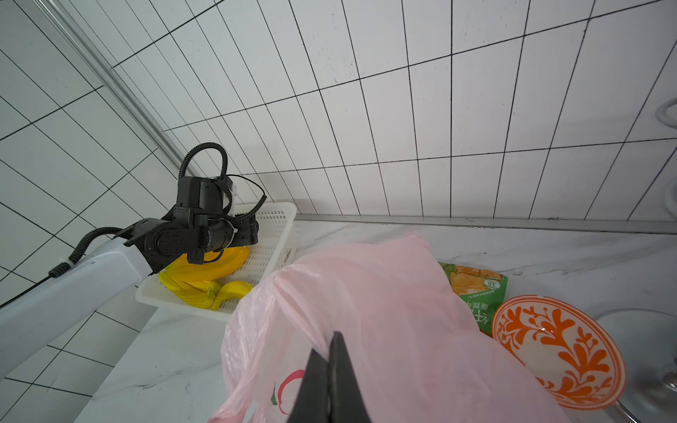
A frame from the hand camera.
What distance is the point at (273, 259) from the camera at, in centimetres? Approximately 48.2 cm.
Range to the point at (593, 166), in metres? Approximately 0.359 m.
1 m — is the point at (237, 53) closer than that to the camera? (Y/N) Y.
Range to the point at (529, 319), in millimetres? Approximately 321 mm.
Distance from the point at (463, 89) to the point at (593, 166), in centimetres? Approximately 22.8 cm.
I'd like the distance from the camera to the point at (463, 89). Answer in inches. Approximately 14.0 in.
